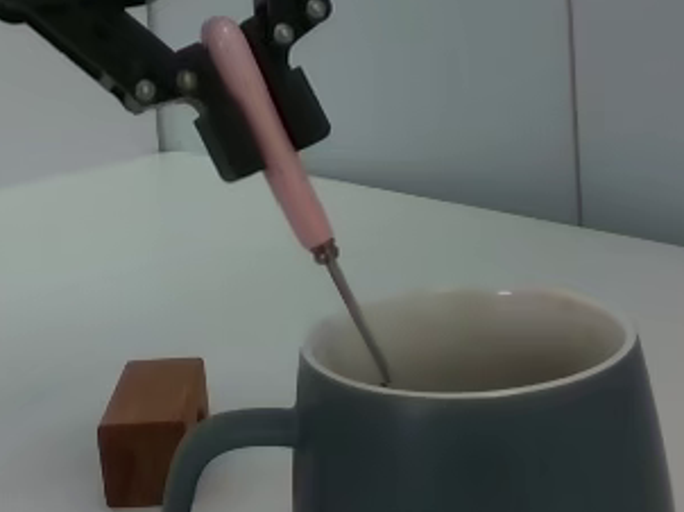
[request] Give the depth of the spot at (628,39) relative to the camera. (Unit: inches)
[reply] approx. 28 inches
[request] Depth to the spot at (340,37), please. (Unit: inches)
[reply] approx. 34 inches
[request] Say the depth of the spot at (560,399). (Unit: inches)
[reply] approx. 12 inches
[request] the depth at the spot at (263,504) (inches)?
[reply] approx. 18 inches
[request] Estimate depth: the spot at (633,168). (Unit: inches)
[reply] approx. 29 inches
